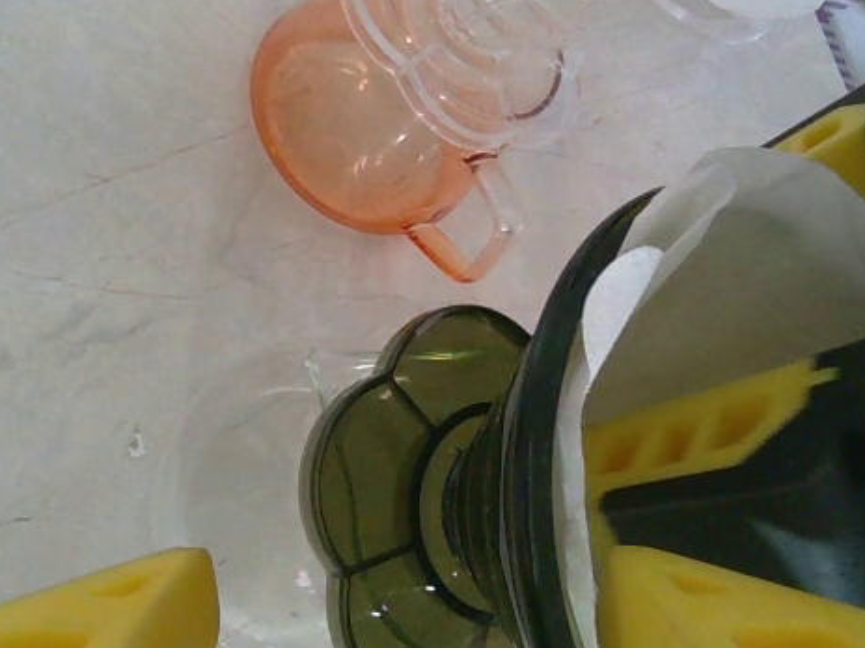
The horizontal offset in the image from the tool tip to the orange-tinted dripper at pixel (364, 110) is 0.6 inches left.
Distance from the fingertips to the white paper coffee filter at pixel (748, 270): 2.9 inches.
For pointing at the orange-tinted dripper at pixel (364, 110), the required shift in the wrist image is up.
